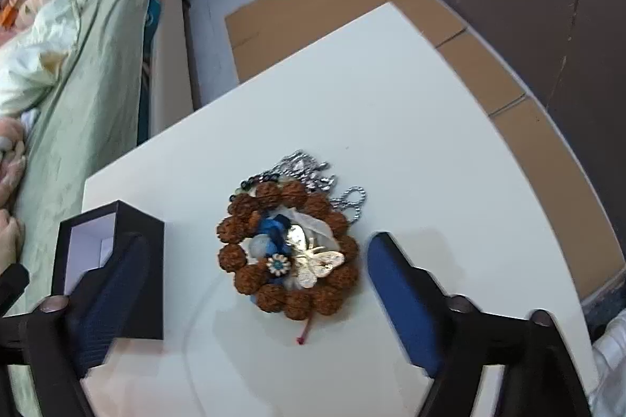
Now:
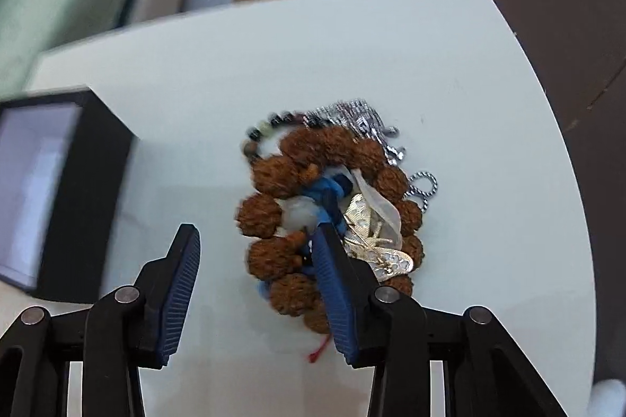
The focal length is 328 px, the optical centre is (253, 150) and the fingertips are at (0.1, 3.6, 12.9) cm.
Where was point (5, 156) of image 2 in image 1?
[75, 260]
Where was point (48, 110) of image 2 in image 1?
[96, 219]
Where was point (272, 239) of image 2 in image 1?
[245, 267]
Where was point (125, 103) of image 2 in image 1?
[151, 201]
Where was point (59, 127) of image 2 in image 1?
[109, 230]
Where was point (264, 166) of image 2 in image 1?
[221, 227]
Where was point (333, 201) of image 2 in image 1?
[277, 233]
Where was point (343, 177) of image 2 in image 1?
[280, 216]
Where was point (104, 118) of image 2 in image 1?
[133, 215]
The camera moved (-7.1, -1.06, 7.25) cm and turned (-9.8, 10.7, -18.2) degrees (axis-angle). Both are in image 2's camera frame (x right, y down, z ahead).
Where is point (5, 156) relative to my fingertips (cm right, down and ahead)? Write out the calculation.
In image 1: (75, 260)
Lens distortion: too large to triangulate
Estimated depth ~ 19.5 cm
Right of the camera ~ -18.8 cm
Down from the camera ~ 0.4 cm
Offset = (right, down, depth) - fingertips = (-18.8, 0.4, 19.5) - (0.1, 3.6, 12.9) = (-18.9, -3.2, 6.6) cm
Between the fingers? no
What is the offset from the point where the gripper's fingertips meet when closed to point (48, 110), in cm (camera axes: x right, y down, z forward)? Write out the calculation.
In image 1: (96, 219)
Lens distortion: too large to triangulate
Estimated depth ~ 18.8 cm
Right of the camera ~ -13.8 cm
Down from the camera ~ -2.7 cm
Offset = (right, down, depth) - fingertips = (-13.8, -2.7, 18.8) - (0.1, 3.6, 12.9) = (-13.9, -6.3, 5.9) cm
Between the fingers? no
